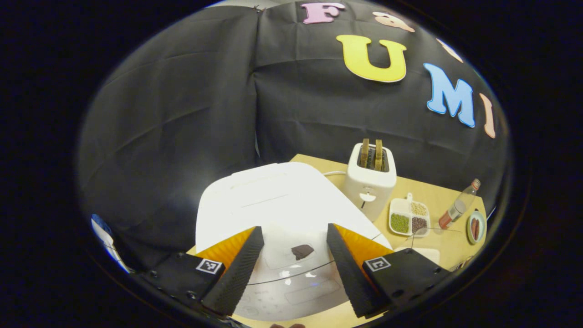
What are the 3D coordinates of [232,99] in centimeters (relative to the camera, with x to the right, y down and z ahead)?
(-26.0, -32.9, 53.5)

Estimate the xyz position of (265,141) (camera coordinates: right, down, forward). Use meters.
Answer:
(-0.151, -0.156, 0.798)

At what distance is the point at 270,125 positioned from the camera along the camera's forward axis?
28.13 inches

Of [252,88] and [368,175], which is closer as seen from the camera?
[368,175]

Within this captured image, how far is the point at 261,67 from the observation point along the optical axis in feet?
1.752

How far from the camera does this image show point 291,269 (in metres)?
0.110

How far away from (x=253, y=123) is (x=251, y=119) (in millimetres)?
28

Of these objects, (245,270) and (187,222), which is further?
(187,222)

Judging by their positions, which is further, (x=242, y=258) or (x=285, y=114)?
(x=285, y=114)

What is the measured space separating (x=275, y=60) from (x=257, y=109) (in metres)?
0.310

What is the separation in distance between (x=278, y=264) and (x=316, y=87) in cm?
62.2

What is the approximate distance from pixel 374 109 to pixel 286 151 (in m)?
0.492

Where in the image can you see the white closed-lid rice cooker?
(278, 214)

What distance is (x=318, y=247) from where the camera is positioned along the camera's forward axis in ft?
0.438

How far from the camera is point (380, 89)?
0.391 meters

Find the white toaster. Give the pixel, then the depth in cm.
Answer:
(369,180), 25.2 cm

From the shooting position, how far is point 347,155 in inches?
23.96

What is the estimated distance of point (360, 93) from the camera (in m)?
0.440

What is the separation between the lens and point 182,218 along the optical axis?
0.505 metres
